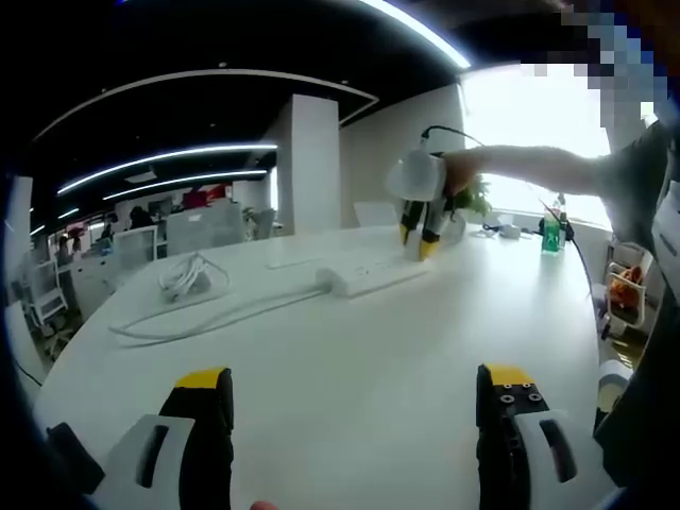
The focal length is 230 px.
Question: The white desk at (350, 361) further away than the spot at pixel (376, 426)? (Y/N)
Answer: Y

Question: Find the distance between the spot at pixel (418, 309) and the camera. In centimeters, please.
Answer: Somewhere near 24.4 centimeters.

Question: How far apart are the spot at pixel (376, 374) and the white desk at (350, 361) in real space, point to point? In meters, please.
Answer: It's about 0.024 meters.

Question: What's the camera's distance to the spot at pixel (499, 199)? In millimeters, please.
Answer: I'd estimate 1779 millimeters.

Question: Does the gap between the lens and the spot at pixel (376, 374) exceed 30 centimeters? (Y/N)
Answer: N

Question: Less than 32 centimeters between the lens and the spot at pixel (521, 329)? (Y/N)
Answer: Y

